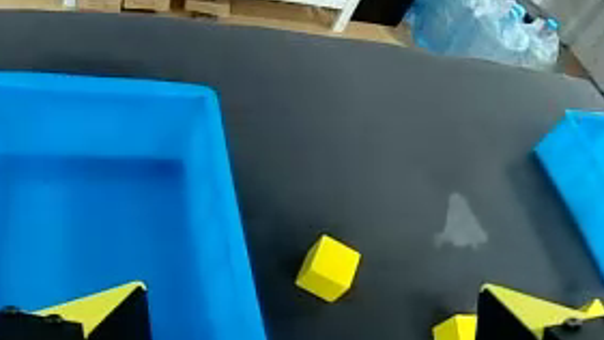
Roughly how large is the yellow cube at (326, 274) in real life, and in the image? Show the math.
Real size ≈ 4.0 cm
Edges: (316, 295), (342, 243)
Apparent size = √((342 - 316)² + (295 - 243)²) = 58 px
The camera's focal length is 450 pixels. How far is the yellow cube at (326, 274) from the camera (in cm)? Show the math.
Depth = focal length × real size / apparent size = 450 × 4.0 / 58 = 31.0 cm
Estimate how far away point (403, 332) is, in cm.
30.6
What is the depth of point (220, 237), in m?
0.246
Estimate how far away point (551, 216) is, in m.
0.472
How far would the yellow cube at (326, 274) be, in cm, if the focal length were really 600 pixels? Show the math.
Depth = focal length × real size / apparent size = 600 × 4.0 / 58 = 41.4 cm
